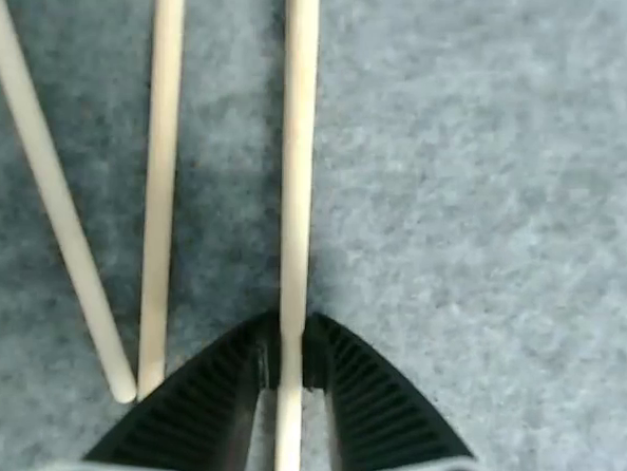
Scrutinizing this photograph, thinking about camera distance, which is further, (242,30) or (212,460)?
(242,30)

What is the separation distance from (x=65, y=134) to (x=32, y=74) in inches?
0.67

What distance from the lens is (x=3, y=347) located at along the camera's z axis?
0.469 feet

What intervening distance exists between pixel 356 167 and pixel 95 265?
7.8 cm

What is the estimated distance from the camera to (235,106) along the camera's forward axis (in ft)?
0.41

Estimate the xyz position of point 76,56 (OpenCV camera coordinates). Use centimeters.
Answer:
(-6.1, -4.6, 12.3)

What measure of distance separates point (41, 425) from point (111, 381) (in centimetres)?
3.3

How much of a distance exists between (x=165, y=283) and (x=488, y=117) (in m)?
0.10

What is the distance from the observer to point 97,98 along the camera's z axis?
12.5 cm

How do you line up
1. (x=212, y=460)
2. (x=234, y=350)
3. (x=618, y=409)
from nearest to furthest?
(x=212, y=460)
(x=234, y=350)
(x=618, y=409)

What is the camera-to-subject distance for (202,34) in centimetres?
12.1

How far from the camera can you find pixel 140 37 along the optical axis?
12.1cm

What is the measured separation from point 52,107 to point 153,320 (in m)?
0.06

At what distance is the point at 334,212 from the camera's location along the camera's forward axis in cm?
13.0

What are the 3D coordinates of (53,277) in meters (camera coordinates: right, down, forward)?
(-0.074, 0.012, 0.137)

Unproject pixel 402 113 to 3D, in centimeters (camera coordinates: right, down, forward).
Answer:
(2.3, -3.2, 12.3)

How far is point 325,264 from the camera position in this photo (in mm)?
133

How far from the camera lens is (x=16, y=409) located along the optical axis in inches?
5.83

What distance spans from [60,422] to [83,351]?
0.088ft

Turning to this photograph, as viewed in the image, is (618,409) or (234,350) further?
(618,409)

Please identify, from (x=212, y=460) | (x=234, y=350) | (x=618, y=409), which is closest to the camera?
(x=212, y=460)

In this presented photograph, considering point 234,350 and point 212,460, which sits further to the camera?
point 234,350

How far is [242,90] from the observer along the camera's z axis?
0.408ft
